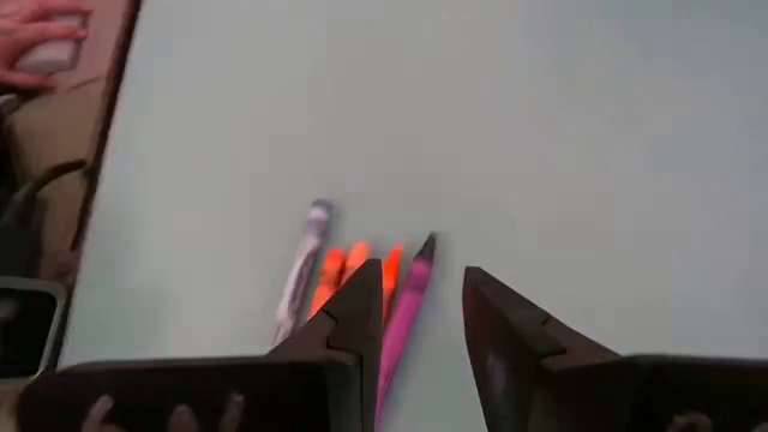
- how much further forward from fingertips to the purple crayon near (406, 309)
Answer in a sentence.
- Along the tool axis, the purple crayon near (406, 309) sits beyond the tool tip by 2.2 cm.
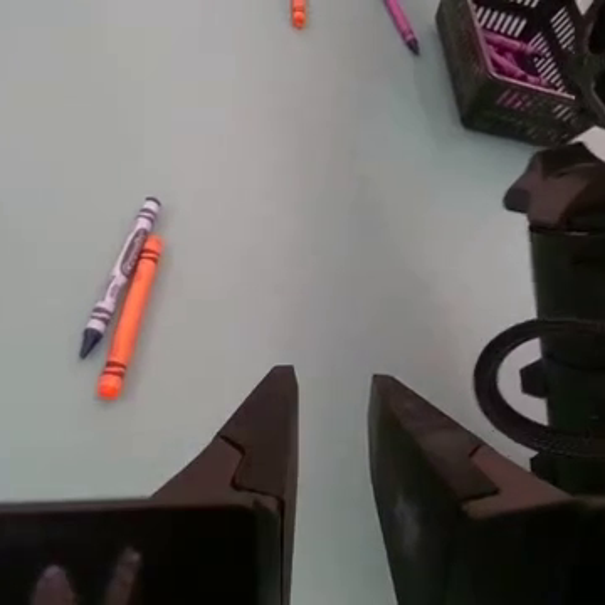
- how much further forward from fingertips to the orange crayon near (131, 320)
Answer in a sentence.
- Along the tool axis, the orange crayon near (131, 320) sits beyond the tool tip by 12.9 cm.
